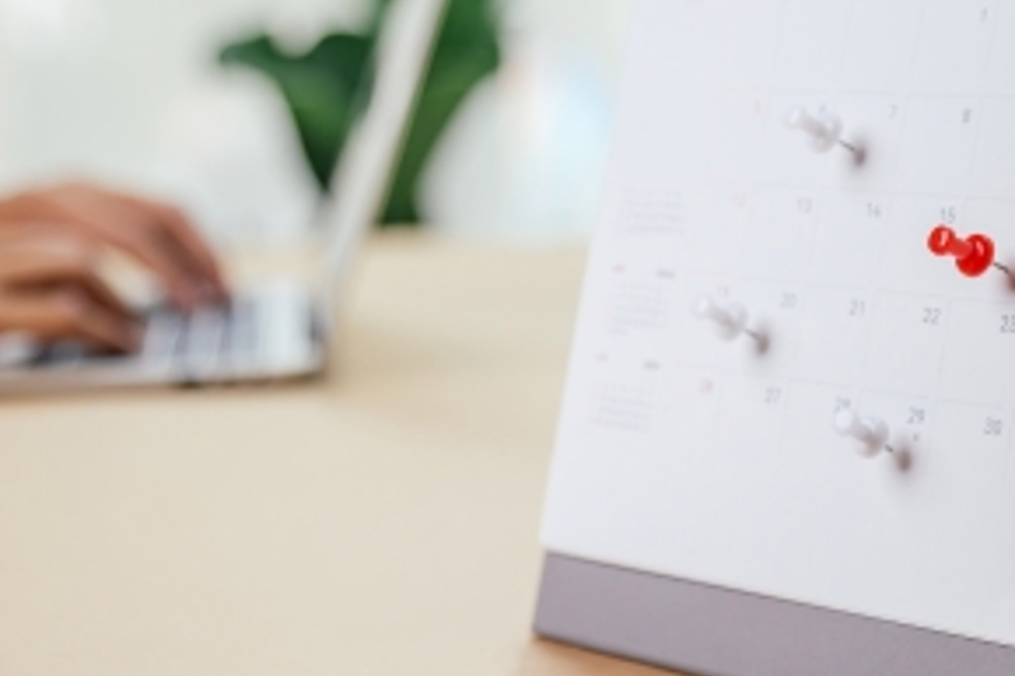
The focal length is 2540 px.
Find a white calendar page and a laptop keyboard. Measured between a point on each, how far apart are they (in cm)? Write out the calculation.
White calendar page: at (880, 316), depth ≈ 69.1 cm
Laptop keyboard: at (176, 338), depth ≈ 114.7 cm
Offset across the image ≈ 25.2 cm
Depth offset = 114.7 - 69.1 = 45.6 cm
Distance = sqrt(offset across the image^2 + depth offset^2) = sqrt(25.2^2 + 45.6^2) = 52.1 cm
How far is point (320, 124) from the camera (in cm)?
158.3
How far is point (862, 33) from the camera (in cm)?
70.2
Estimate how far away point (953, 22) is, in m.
0.693
